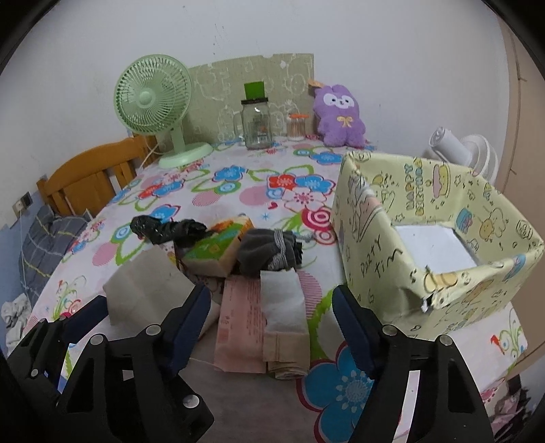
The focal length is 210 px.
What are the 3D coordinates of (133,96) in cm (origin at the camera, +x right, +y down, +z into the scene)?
(-32.5, -32.3, 33.4)

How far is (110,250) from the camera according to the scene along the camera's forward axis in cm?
25.9

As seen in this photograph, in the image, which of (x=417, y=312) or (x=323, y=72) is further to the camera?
(x=323, y=72)

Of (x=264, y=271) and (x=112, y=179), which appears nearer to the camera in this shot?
(x=264, y=271)

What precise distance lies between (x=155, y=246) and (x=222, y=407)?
0.149 meters

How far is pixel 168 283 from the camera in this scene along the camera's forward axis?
0.157 metres

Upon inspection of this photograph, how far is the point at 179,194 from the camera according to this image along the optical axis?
0.374 m

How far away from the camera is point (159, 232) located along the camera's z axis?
0.775 ft

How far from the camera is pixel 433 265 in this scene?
0.581 ft

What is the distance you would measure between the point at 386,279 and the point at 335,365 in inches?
3.35

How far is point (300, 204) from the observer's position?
301 mm

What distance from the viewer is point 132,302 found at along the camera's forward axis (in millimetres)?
134

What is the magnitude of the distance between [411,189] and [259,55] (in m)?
0.592

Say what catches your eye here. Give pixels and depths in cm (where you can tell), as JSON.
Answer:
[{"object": "yellow party-print box", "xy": [374, 259], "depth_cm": 10.9}, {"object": "pink packet", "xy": [239, 327], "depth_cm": 15.2}, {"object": "folded white-beige cloth", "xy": [284, 317], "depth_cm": 15.6}, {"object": "white fan", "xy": [456, 150]}]

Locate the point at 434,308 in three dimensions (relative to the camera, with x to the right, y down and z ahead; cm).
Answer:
(7.0, 3.2, 6.5)

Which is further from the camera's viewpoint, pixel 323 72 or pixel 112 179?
pixel 112 179

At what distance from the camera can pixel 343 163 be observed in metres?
0.177

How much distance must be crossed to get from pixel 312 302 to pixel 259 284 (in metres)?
0.051
